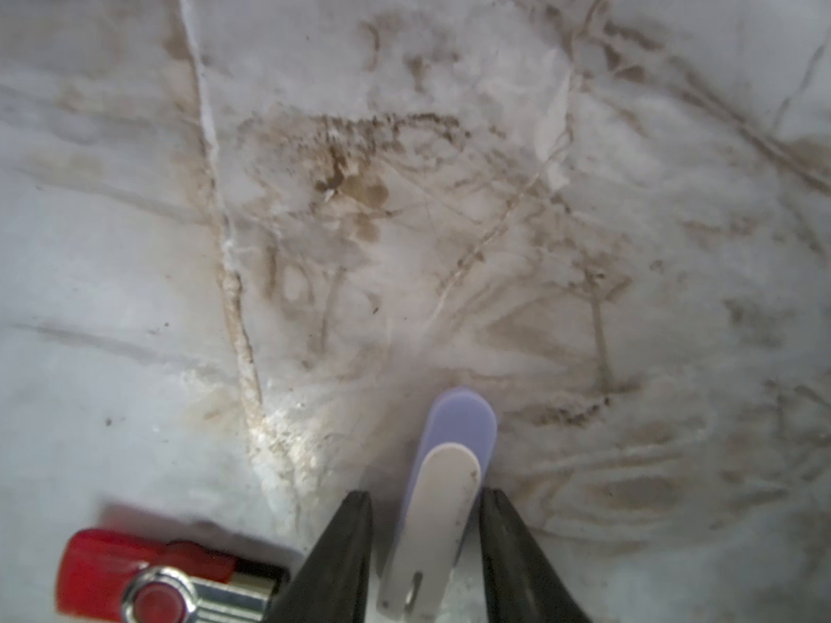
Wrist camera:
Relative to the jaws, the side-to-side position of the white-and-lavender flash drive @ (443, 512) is 0.3 cm to the right.
